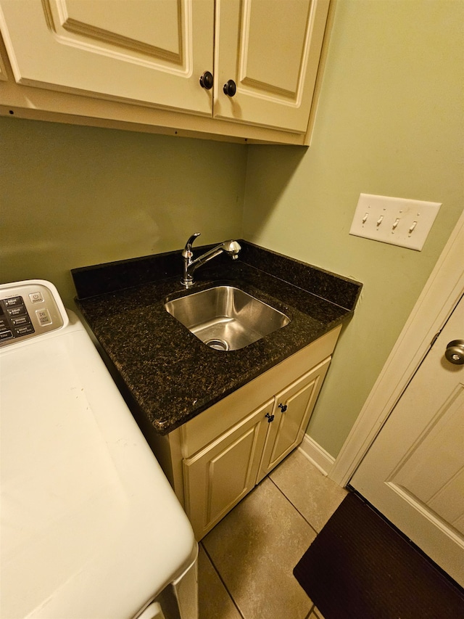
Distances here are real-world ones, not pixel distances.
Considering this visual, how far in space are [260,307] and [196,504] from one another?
74 cm

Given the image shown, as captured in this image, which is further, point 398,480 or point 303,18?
point 398,480

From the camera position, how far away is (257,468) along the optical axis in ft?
3.64

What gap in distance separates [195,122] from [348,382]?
1.09m

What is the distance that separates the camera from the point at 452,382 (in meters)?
0.83

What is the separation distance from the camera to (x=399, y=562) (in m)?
1.06

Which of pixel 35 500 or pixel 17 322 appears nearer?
pixel 35 500

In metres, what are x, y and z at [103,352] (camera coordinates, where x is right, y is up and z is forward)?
(-0.50, -0.17, 1.00)

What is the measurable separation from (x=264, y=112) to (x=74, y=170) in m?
0.60

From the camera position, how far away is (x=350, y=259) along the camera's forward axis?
0.95m

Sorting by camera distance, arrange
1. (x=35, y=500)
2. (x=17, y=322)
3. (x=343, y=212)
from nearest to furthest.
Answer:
(x=35, y=500) < (x=17, y=322) < (x=343, y=212)

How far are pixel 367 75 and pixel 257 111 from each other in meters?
0.37

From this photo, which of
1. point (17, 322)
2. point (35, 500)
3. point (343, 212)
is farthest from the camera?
point (343, 212)

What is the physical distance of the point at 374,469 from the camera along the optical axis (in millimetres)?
1146

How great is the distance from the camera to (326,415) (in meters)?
1.24

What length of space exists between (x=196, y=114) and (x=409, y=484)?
1516mm

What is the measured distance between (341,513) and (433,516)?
0.37 m

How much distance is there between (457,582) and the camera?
1003mm

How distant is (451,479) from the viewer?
3.06 ft

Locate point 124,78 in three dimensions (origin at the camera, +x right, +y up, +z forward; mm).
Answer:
(-220, 471, 521)

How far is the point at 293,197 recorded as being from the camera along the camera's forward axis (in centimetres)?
106

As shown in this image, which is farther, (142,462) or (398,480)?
(398,480)

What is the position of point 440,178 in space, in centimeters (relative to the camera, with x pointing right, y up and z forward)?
(57, 36, 70)
